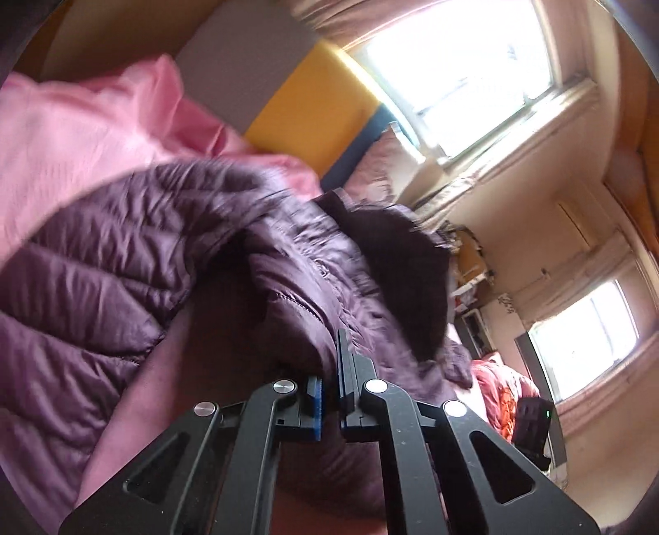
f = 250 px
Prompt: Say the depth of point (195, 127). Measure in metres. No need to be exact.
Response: 0.6 meters

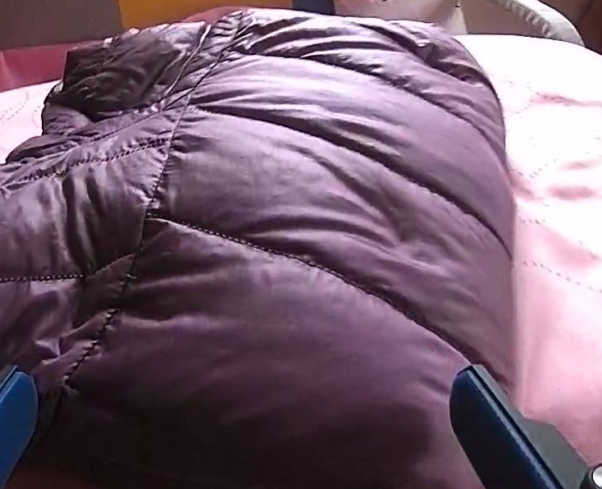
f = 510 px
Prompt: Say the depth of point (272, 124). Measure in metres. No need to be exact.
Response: 0.2 meters

